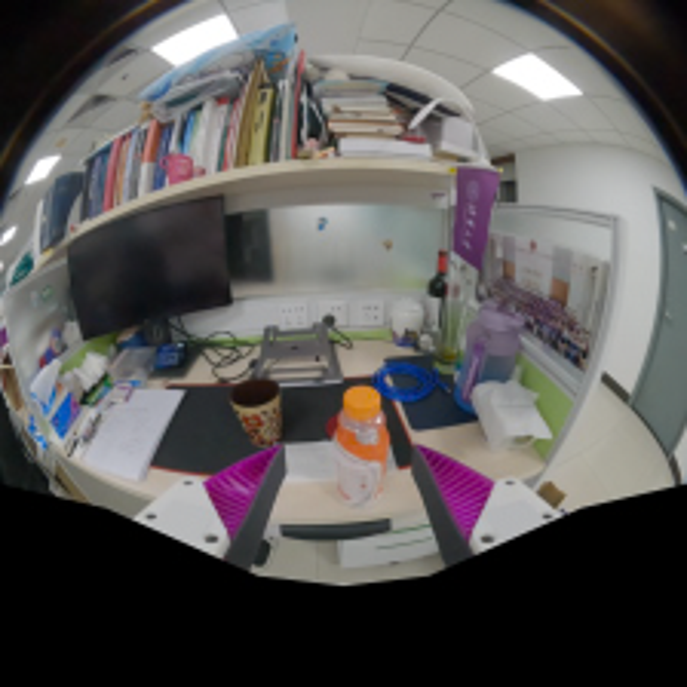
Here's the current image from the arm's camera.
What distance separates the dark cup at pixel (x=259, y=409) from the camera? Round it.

I'd say 39 centimetres.

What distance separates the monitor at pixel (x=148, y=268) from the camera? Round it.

I'd say 56 centimetres.

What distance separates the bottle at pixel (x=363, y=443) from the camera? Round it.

I'd say 28 centimetres.

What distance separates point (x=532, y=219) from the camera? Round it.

I'd say 36 centimetres.

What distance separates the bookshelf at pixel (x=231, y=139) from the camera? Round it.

I'd say 42 centimetres.

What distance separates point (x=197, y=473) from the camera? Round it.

I'd say 37 centimetres.

